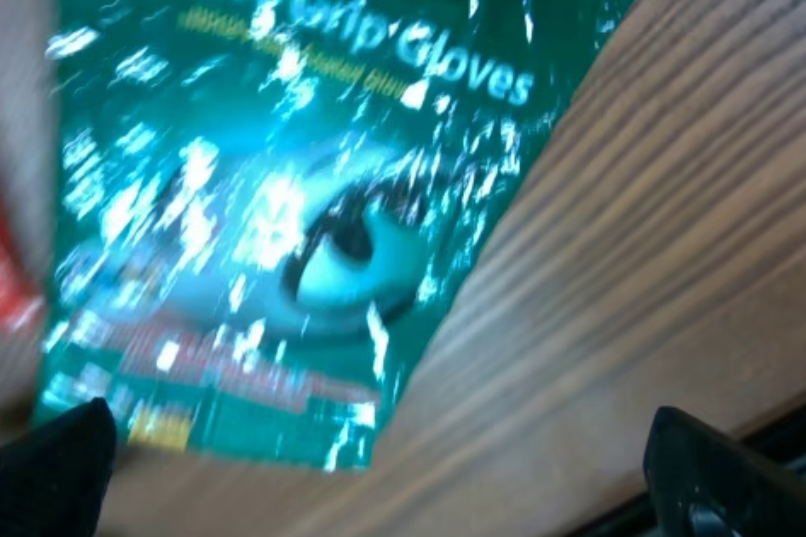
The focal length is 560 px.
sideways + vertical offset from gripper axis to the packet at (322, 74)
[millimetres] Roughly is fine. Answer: 16 left, 47 up
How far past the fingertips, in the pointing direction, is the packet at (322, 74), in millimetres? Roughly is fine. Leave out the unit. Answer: 81
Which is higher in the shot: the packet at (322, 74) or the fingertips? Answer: the packet at (322, 74)
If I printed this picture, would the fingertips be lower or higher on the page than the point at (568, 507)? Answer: higher
